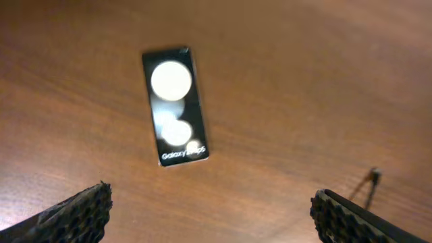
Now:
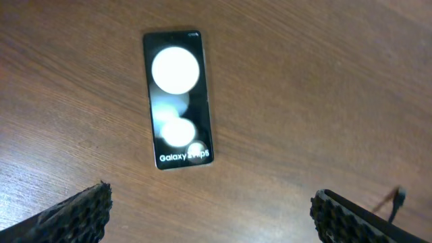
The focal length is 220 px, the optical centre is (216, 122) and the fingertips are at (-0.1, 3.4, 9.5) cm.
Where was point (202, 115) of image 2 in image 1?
[196, 117]
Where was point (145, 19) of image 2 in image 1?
[142, 41]
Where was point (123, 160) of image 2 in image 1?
[129, 160]
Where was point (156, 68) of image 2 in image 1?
[155, 80]
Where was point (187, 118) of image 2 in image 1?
[184, 120]
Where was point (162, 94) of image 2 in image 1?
[161, 101]
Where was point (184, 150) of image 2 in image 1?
[183, 148]
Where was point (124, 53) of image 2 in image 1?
[126, 70]
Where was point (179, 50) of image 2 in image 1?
[173, 64]
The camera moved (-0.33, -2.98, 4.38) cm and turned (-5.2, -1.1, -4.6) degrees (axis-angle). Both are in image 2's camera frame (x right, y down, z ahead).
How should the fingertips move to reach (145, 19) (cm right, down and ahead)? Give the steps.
In image 1: (142, 41)
Lens distortion: small
With the camera's turn undone = (142, 41) rotated by (5.2, 1.1, 4.6) degrees = (152, 12)
Parallax in x = 152 − 145 = 7 px, too small to triangulate
Depth by eye ≈ 27.0 cm
Right of the camera = (x − centre x) × depth ÷ focal length = (145 − 216) × 27.0 ÷ 220 = -8.7 cm
Down from the camera = (y − centre y) × depth ÷ focal length = (19 − 122) × 27.0 ÷ 220 = -12.6 cm
Offset = (right, down, depth) − fingertips = (-8.7, -12.6, 27.0) − (-0.1, 3.4, 9.5) = (-8.6, -16.0, 17.5) cm
Between the fingers? no
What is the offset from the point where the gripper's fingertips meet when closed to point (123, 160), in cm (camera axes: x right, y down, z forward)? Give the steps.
In image 1: (129, 160)
Lens distortion: small
With the camera's turn undone = (129, 160) rotated by (5.2, 1.1, 4.6) degrees = (133, 133)
Parallax in y = 133 − 160 = -27 px
Pixels from centre = 133 − 122 = 11 px
Depth = (focal length × move down − pixels from centre × move ahead) ÷ parallax = (220 × (-2.98) − 11 × 4.38) ÷ (-27) = (-655.6 − 48.18) ÷ (-27) = -703.78 ÷ (-27) = 26.1 cm
Right of the camera = (x − centre x) × depth ÷ focal length = (123 − 216) × 26.1 ÷ 220 = -11.0 cm
Down from the camera = (y − centre y) × depth ÷ focal length = (160 − 122) × 26.1 ÷ 220 = 4.5 cm
Offset = (right, down, depth) − fingertips = (-11.0, 4.5, 26.1) − (-0.1, 3.4, 9.5) = (-10.9, 1.1, 16.6) cm
Between the fingers? no
